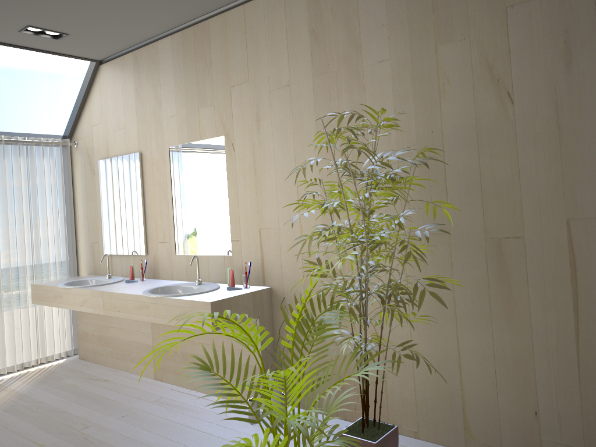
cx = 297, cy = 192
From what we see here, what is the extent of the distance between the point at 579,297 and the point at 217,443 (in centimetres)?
205

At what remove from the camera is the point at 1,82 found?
1354 centimetres

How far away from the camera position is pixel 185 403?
3560 millimetres

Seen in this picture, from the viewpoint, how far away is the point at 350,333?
2.44 m

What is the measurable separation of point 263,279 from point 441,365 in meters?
1.31

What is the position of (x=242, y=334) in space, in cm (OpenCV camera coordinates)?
(-20, 50, 182)

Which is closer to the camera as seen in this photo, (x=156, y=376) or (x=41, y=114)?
(x=156, y=376)

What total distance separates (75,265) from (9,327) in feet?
2.51

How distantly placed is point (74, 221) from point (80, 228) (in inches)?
4.4

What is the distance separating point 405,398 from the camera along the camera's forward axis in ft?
9.31

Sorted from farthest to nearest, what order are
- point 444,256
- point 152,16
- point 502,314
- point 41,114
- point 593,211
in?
point 41,114, point 152,16, point 444,256, point 502,314, point 593,211

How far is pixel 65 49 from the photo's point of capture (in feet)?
14.3

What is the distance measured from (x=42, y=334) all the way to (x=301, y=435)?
2943mm

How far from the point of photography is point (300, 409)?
3312mm

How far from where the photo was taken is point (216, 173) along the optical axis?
378 centimetres

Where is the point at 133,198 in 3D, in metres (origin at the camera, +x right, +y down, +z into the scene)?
(-1.41, 0.05, 4.42)

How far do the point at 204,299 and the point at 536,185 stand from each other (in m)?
1.97

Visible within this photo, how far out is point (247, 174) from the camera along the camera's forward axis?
357cm

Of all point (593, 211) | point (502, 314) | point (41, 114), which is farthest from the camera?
point (41, 114)

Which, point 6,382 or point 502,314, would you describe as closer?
point 502,314

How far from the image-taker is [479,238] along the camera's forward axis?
2558 millimetres

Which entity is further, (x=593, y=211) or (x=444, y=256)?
(x=444, y=256)

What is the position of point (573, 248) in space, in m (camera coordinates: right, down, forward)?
(1.22, 0.25, 2.29)
